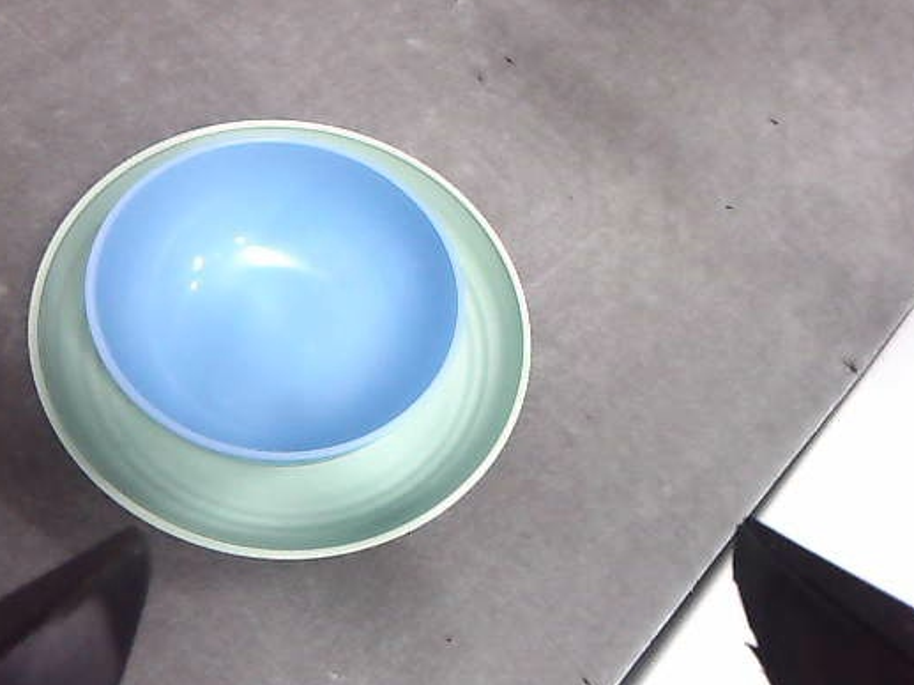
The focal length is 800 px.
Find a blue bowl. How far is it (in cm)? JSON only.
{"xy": [273, 289], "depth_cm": 35.2}
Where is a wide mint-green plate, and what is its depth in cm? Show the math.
Pixel: (363, 498)
Endpoints: (29, 321), (528, 357)
Size in pixels = √((528 - 29)² + (357 - 321)²) = 500 px
Real size ≈ 19.2 cm
Distance from the camera = focal length · real size / size in pixels = 800 · 19.2 / 500 = 30.7 cm
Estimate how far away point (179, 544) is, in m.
0.308
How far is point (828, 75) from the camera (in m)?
0.514
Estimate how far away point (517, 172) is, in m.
0.421
